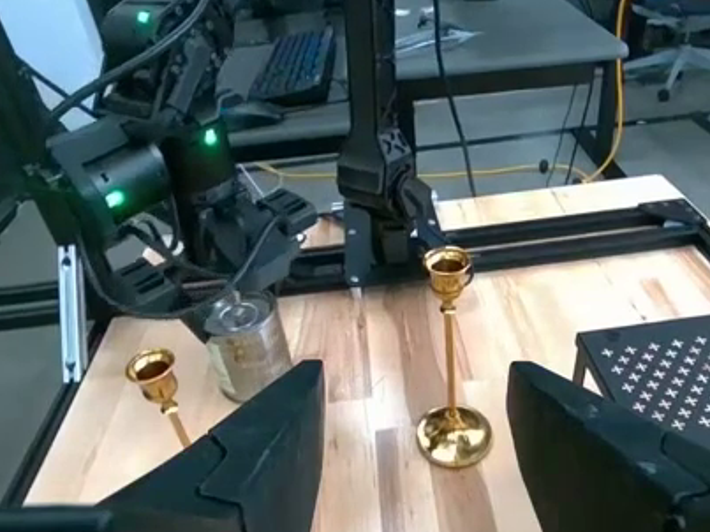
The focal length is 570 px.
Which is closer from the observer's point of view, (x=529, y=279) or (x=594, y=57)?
(x=529, y=279)

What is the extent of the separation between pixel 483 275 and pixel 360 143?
0.722 ft

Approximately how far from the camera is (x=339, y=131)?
97.4cm

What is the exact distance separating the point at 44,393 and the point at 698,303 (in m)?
0.717

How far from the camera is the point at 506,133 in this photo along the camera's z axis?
3.089 metres

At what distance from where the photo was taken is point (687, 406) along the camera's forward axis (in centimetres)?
33.0

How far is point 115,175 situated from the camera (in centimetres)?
38.3

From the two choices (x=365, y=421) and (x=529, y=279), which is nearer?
(x=365, y=421)

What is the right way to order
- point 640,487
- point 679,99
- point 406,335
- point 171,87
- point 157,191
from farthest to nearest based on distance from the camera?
point 679,99 > point 406,335 > point 157,191 > point 171,87 > point 640,487

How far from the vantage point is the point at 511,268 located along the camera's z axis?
68.8cm

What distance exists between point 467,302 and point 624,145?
2545 millimetres

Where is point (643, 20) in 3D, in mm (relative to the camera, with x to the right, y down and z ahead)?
(1724, -1464, 3358)

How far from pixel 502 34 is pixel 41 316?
874 millimetres

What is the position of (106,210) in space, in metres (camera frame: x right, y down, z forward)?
(-0.165, -0.037, 0.383)

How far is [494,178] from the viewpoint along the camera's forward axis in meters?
2.644

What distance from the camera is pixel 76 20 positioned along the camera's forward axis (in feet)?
9.920

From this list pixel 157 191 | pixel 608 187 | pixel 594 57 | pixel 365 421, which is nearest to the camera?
pixel 157 191

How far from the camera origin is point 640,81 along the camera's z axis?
3416mm

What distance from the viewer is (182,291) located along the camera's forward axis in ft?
1.540

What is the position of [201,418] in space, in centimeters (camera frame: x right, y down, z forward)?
(-15.0, 15.0, 55.7)

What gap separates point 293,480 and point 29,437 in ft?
2.016

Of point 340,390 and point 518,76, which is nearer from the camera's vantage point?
point 340,390

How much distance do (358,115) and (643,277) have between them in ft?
1.224
